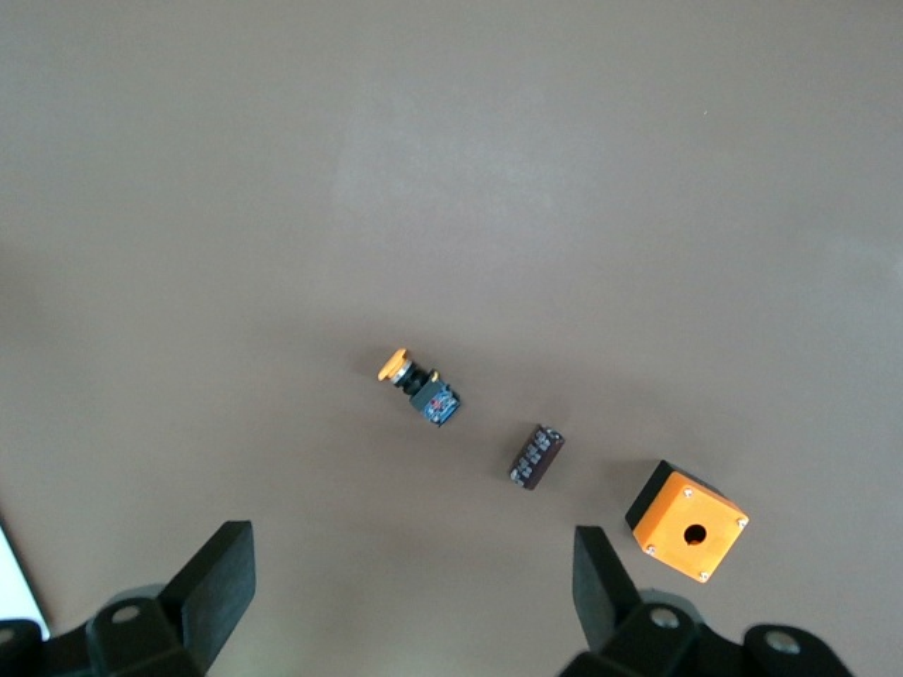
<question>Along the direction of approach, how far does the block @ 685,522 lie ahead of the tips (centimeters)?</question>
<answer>32.3</answer>
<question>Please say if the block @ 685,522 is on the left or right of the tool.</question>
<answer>right</answer>
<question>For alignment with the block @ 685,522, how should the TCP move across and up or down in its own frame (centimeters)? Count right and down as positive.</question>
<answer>22.7, 14.8</answer>
